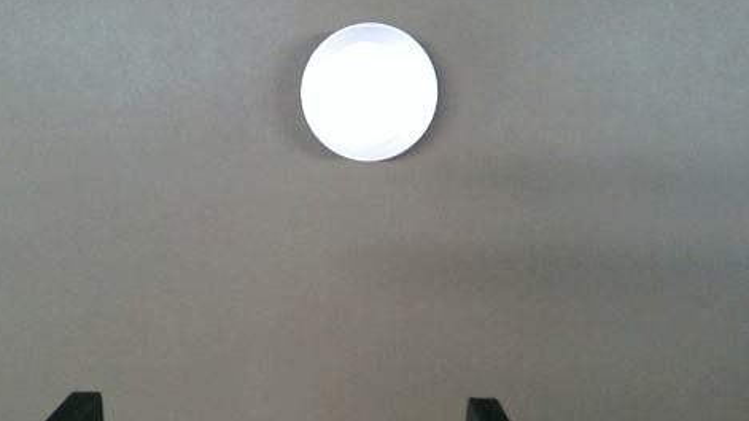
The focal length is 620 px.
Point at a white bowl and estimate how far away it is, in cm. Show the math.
Position in the image: (368, 91)
Opposite edges: (299, 92), (438, 92)
Apparent size = 438 − 299 = 139 px
Real size ≈ 12.5 cm
Depth = focal length × real size / apparent size = 620 × 12.5 / 139 = 55.8 cm
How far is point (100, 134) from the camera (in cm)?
59.7
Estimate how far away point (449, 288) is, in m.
0.611
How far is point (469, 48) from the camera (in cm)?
57.8
